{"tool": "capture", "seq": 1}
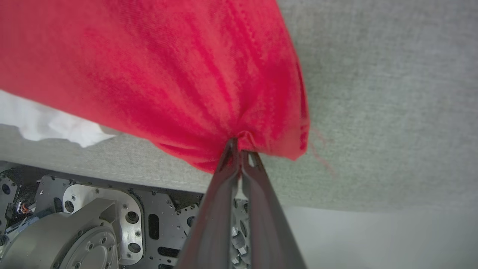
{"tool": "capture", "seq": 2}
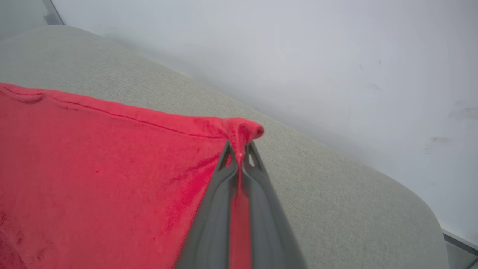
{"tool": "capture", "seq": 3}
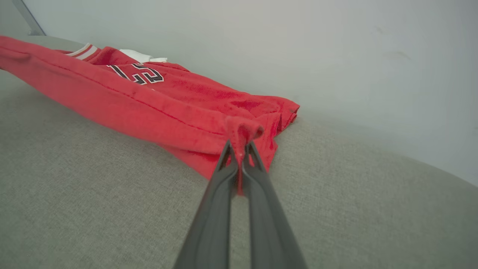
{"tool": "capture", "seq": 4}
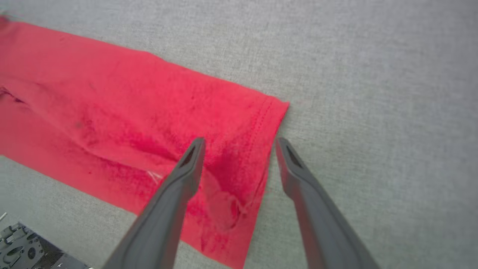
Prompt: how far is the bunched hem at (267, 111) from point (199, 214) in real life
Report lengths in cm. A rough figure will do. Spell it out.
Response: ten centimetres

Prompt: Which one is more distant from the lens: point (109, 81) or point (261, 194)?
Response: point (109, 81)

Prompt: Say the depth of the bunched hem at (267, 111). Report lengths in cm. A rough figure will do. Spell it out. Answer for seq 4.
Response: fourteen centimetres

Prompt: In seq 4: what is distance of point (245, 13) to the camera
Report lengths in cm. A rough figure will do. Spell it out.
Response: seventeen centimetres

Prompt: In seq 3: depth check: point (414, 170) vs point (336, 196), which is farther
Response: point (414, 170)

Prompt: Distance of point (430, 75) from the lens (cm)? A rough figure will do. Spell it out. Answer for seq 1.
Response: eight centimetres

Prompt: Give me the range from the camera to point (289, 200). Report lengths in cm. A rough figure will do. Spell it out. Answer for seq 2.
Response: twenty-eight centimetres

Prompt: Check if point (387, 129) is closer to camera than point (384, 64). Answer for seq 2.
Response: nope

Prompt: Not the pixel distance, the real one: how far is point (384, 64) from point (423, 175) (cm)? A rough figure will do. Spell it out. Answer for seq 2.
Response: thirty-five centimetres

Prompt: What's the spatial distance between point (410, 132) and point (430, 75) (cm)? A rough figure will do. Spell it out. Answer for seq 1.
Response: three centimetres

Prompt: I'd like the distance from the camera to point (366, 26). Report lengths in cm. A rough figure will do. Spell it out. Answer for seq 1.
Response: eight centimetres

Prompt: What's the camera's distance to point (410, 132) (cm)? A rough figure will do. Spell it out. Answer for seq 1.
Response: nine centimetres

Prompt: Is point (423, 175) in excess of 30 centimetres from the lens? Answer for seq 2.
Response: yep

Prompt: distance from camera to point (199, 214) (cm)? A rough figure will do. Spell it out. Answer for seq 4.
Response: fourteen centimetres

